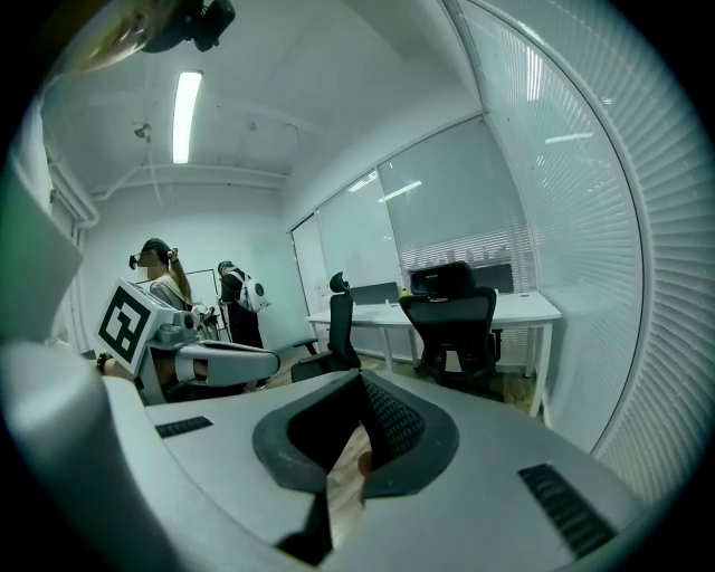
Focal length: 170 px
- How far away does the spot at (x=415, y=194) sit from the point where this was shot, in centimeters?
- 154.8 centimeters
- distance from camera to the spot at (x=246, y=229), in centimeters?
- 274.2 centimeters
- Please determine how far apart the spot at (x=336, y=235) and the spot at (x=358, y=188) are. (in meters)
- 0.718 meters
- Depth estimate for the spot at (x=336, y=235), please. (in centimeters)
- 237.7 centimeters
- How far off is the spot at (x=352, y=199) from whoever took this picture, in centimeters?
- 207.7 centimeters
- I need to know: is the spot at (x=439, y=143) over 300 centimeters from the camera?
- No
